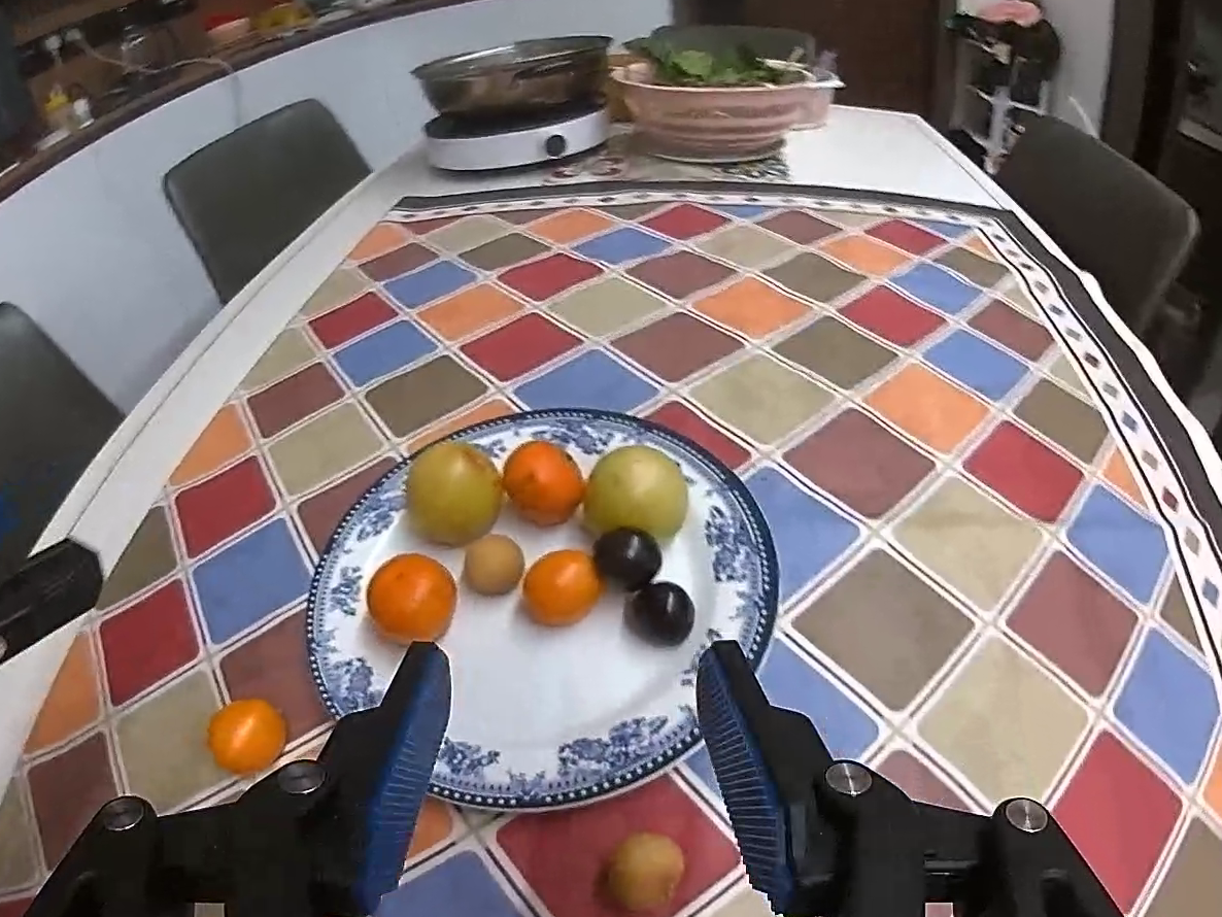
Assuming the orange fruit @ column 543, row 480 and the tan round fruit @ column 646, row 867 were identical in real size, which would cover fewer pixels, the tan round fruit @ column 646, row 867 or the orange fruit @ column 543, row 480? The orange fruit
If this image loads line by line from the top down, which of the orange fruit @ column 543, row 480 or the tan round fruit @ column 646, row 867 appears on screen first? The orange fruit
